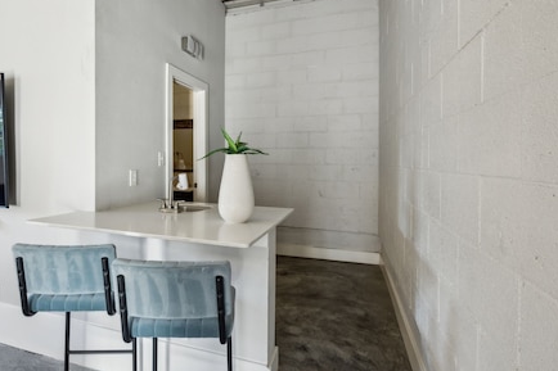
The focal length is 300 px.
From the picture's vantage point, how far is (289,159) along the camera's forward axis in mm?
3793

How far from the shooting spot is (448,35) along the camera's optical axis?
1252 millimetres

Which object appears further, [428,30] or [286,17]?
[286,17]

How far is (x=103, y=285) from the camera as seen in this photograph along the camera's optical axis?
1.39 metres

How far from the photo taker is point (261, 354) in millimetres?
1658

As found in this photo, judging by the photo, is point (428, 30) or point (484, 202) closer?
point (484, 202)

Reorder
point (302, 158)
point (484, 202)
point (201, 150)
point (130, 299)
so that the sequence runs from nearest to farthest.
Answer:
point (484, 202)
point (130, 299)
point (201, 150)
point (302, 158)

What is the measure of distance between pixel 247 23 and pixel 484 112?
3450mm

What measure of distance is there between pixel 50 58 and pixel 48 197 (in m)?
0.96

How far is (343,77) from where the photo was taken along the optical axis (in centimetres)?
358

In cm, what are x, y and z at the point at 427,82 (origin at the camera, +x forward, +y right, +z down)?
(157, 71, -52)

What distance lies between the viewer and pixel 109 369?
73.6 inches

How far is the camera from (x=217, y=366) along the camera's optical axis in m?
1.73

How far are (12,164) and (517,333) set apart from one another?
274 centimetres

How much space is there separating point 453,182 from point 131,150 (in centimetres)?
194

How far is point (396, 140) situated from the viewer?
243cm

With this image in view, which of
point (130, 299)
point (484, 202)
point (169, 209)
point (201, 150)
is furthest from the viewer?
point (201, 150)

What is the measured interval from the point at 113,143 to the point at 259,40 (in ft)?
8.34

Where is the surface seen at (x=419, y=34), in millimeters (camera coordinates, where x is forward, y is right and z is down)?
(1677, 733, -828)

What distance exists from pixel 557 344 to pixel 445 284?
687 millimetres

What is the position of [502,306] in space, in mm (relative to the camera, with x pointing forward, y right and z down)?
(919, 570, 310)

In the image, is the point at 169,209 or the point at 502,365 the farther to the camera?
the point at 169,209

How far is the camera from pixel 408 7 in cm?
194
